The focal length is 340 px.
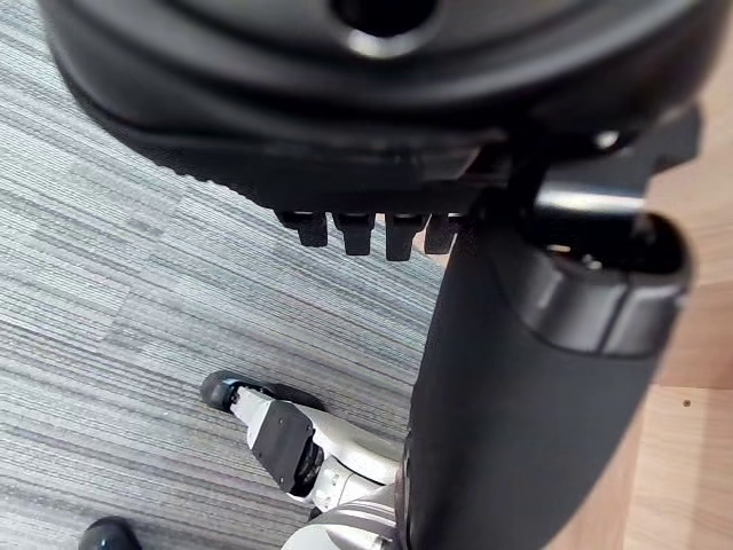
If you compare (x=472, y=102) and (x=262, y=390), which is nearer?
(x=472, y=102)

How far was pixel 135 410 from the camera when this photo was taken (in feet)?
1.579

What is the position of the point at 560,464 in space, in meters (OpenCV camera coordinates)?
(0.026, 0.025, 0.050)

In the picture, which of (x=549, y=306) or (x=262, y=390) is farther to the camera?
(x=262, y=390)

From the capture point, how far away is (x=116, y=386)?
1.565 ft

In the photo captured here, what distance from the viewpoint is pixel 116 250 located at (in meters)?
0.493

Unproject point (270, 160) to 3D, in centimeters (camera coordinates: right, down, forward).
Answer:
(-1.6, -1.9, 5.0)

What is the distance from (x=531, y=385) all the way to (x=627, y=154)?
0.033 m

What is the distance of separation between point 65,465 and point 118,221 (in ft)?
1.116

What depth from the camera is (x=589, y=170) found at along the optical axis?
45 millimetres

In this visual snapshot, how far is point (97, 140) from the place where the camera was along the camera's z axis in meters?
0.500

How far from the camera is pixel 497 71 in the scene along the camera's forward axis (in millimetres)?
37

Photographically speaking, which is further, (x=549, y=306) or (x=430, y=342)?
(x=430, y=342)

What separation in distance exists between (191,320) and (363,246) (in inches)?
18.60

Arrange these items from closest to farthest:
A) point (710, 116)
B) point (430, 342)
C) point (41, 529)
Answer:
point (430, 342), point (710, 116), point (41, 529)

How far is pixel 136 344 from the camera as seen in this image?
19.32 inches

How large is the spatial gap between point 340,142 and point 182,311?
55.6 cm

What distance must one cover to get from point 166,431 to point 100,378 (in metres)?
0.116

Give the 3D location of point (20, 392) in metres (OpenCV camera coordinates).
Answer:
(-0.474, 0.132, 0.438)

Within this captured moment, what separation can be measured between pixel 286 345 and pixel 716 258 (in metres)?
0.536

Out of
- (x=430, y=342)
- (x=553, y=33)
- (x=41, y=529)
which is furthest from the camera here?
(x=41, y=529)

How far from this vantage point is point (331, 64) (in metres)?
0.037

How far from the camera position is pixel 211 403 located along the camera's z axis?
1.616ft
